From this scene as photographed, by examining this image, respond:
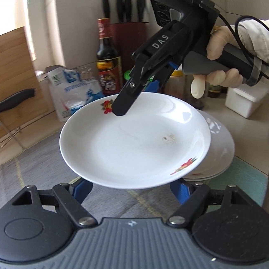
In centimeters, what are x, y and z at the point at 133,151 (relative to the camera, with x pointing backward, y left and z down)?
(-17.5, 0.1, 1.9)

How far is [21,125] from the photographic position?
0.292m

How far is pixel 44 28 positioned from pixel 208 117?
1.826 feet

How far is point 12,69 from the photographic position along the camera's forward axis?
25.5cm

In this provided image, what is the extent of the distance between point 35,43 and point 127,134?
471 mm

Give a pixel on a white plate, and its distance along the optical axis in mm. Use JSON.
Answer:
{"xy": [134, 144], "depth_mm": 181}

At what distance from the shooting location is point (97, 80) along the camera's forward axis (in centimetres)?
42.8

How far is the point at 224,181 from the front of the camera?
0.715 feet

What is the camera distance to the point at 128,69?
437 mm

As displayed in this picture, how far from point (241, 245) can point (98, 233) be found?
0.191ft

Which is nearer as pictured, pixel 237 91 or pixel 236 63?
pixel 236 63

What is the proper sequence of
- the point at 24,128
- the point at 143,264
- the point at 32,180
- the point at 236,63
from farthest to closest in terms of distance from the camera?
the point at 24,128 → the point at 32,180 → the point at 236,63 → the point at 143,264

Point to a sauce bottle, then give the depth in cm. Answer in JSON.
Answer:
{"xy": [107, 58], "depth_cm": 37.3}

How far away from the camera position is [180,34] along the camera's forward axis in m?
0.121

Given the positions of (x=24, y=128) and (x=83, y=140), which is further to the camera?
(x=24, y=128)

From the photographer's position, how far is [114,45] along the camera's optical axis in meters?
0.372

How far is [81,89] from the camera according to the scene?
378 millimetres

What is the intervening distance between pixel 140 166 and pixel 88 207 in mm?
109

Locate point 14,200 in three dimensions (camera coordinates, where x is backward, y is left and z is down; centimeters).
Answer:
(-6.6, 7.2, 3.9)
